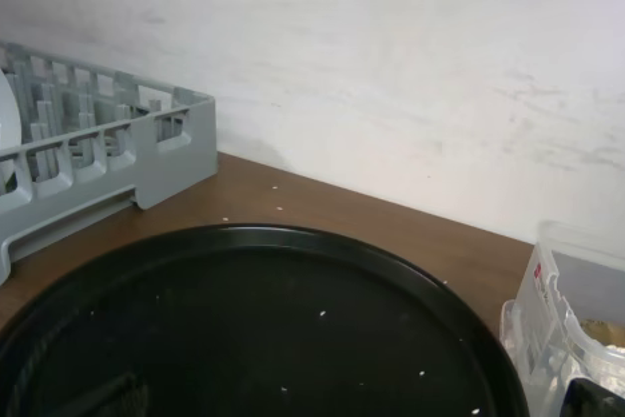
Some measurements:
Query: How far to the side of the end effector does the round black tray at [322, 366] lie in cm?
Result: left by 2.4
Query: How much further along its pointing direction must the tool tip go to reach the level of the round black tray in cm?
Result: 18.9
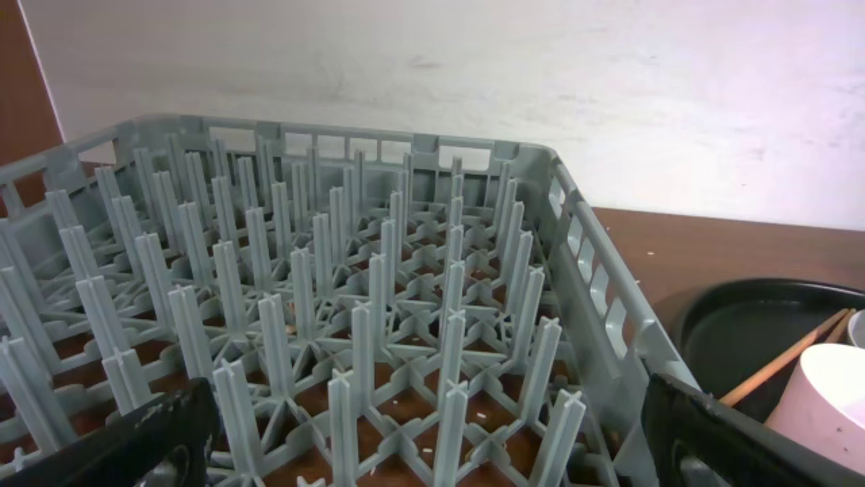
Query: How far to the side of the end effector does the pink cup lie in cm?
Result: right by 19.3
Query: How much further along its pointing direction must the tool tip go to reach the level of the round black tray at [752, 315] in cm?
Result: 27.2
